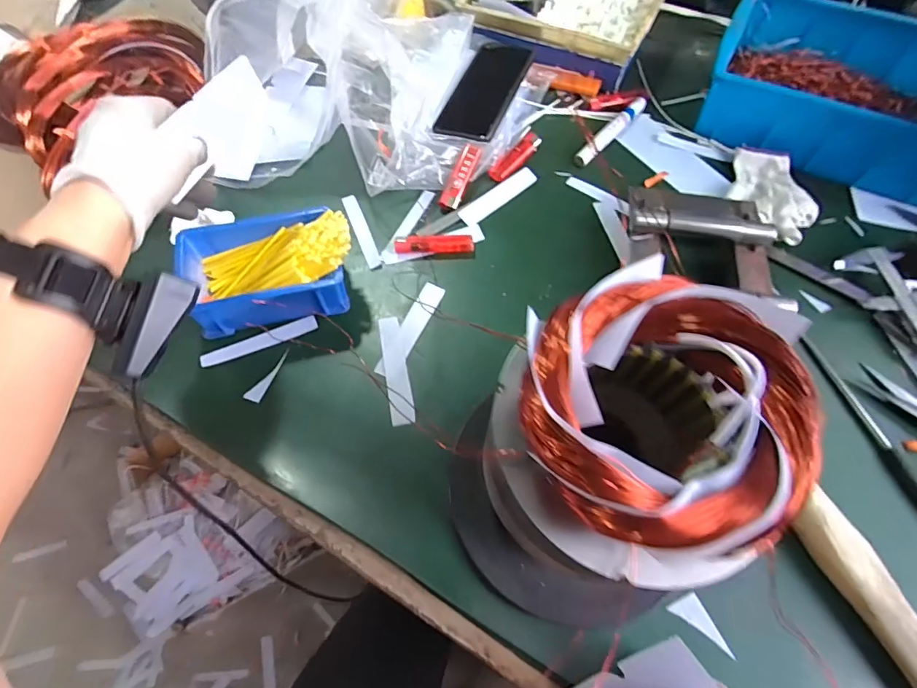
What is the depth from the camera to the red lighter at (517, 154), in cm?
56.1
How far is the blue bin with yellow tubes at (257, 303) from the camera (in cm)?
44.9
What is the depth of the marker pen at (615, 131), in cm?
57.6
